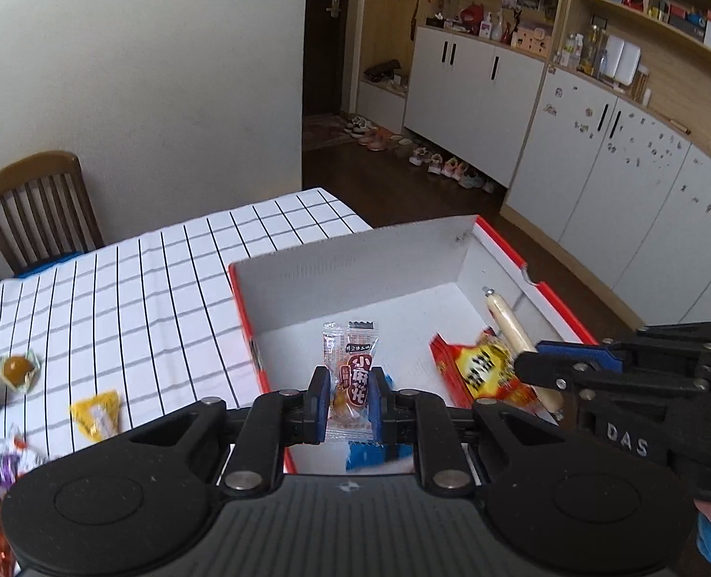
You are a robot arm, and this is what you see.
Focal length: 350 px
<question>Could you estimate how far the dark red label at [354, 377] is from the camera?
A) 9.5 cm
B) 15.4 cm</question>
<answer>B</answer>
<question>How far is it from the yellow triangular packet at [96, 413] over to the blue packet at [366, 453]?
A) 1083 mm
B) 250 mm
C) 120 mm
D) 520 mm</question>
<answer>B</answer>
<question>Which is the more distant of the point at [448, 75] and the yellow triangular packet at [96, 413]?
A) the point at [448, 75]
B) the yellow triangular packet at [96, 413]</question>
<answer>A</answer>
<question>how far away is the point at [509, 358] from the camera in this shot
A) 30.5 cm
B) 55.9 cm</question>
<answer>A</answer>
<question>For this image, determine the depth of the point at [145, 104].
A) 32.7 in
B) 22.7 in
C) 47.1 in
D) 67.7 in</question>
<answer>A</answer>
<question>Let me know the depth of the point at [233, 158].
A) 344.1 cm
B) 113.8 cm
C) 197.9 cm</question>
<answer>B</answer>
